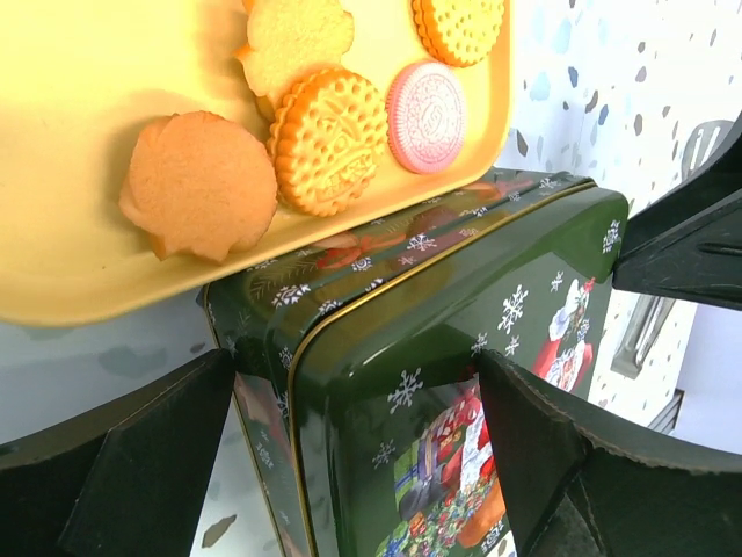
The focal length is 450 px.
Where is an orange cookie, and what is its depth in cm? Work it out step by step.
Position in the image: (331, 139)
Endpoints: (292, 206), (360, 76)
Size in pixels = √((360 − 292)² + (206 − 76)²) = 147 px
Real size ≈ 4.7 cm
Distance = focal length × real size ÷ size in pixels = 450 × 4.7 ÷ 147 = 14.4 cm
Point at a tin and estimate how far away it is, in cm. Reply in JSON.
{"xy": [464, 383], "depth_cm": 14.4}
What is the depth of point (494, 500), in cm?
19.6
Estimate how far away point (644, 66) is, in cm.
34.2
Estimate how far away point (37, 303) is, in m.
0.12
